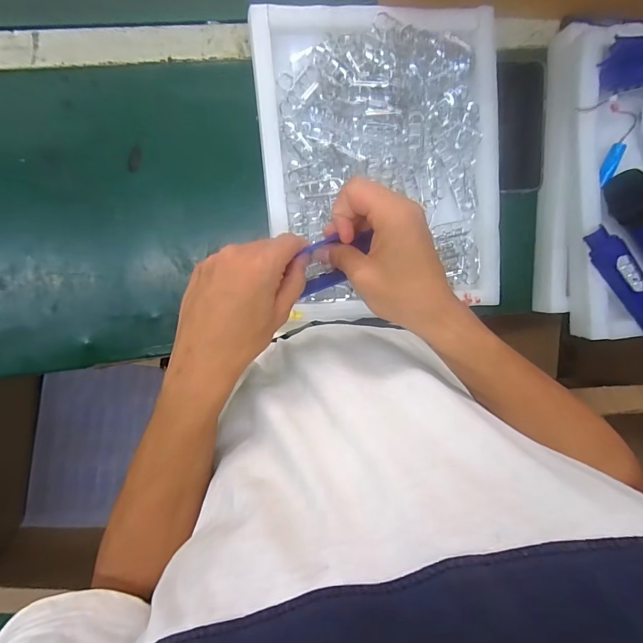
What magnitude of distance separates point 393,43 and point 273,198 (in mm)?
225

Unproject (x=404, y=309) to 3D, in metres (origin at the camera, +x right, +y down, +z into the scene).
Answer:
(0.060, -0.008, 0.281)

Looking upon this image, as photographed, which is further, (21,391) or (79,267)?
(21,391)

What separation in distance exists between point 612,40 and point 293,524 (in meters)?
0.570

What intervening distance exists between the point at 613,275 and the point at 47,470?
4.196 ft

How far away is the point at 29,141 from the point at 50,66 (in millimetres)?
87

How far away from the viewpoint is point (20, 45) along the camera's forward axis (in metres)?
0.448

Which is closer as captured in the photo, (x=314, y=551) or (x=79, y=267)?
(x=314, y=551)

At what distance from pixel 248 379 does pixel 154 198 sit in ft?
0.934

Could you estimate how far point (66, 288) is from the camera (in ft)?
1.592

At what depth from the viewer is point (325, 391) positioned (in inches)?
11.70

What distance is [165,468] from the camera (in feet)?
0.953

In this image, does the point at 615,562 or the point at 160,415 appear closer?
the point at 615,562

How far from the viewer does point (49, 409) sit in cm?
101.4

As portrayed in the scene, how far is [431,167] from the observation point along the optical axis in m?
0.493

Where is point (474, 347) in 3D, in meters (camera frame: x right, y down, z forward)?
(0.109, 0.018, 0.282)

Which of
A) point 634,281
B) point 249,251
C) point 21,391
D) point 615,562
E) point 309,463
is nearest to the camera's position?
point 615,562

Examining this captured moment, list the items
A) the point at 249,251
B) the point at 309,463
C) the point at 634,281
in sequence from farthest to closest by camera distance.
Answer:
the point at 634,281 > the point at 249,251 > the point at 309,463

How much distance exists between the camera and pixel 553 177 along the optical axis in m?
0.507

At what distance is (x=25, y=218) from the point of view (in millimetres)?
468

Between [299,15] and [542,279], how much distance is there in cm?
44.3

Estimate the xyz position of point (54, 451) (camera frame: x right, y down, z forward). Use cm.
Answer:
(-69.3, 33.7, 103.4)

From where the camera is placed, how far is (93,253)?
1.576 feet
